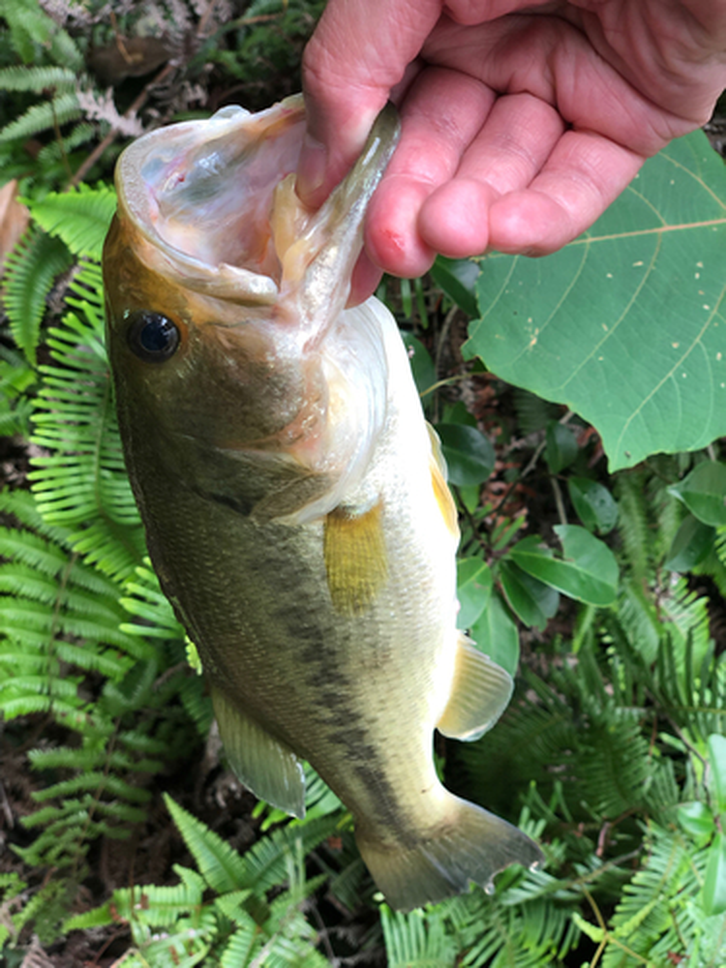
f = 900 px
The fern frond located at (84, 442) — depth?
36.0 cm
